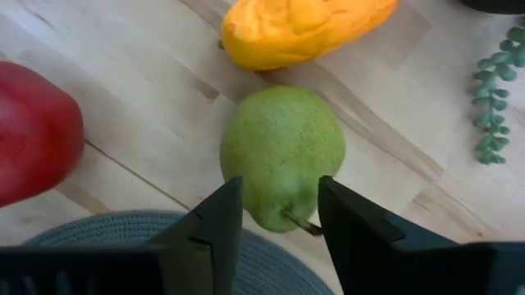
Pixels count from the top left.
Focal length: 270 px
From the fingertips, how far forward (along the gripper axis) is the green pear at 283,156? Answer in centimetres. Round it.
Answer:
3
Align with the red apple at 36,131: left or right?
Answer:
left
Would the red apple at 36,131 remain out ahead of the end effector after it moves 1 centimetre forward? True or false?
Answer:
True
